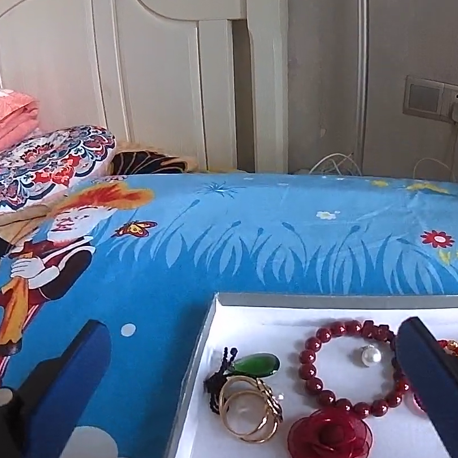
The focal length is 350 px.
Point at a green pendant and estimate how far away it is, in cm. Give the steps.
Position in the image: (256, 365)
Edges: (232, 365), (280, 365)
Size in the image = 280 - 232 = 48 px
True size ~ 3.2 cm
Distance from the camera = focal length * true size / size in the image = 350 * 3.2 / 48 = 23.3 cm
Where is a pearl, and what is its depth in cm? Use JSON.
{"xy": [369, 352], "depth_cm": 21.8}
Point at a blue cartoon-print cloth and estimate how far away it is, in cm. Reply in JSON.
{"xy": [165, 242], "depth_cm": 35.1}
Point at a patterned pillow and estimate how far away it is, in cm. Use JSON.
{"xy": [30, 176], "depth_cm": 56.0}
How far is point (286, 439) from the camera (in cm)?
18.0
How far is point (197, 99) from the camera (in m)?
0.79
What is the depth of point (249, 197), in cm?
41.3
